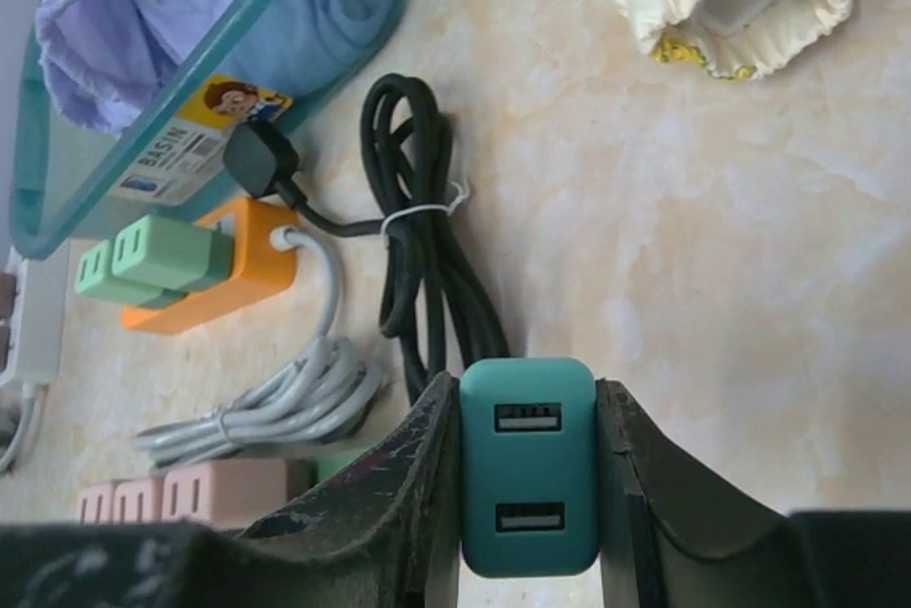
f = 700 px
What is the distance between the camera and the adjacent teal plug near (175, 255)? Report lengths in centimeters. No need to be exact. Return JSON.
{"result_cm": 35}
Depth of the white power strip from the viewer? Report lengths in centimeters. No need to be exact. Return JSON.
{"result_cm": 60}
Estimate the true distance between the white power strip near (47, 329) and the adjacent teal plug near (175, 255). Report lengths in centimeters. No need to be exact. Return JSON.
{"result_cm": 36}
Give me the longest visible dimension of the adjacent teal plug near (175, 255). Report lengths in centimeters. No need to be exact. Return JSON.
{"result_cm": 6}
